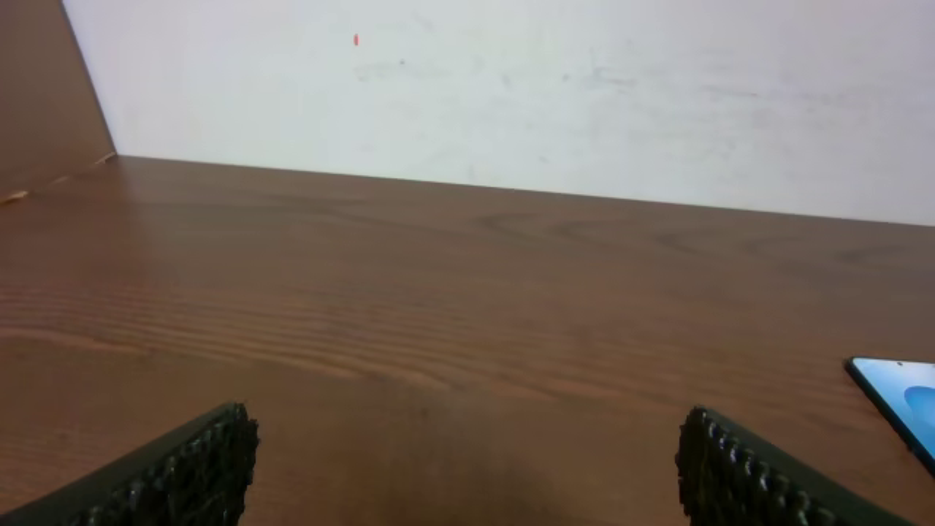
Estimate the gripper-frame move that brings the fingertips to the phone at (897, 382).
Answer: Right 307 mm, down 153 mm, forward 197 mm.
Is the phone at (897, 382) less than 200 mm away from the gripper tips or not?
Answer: No.
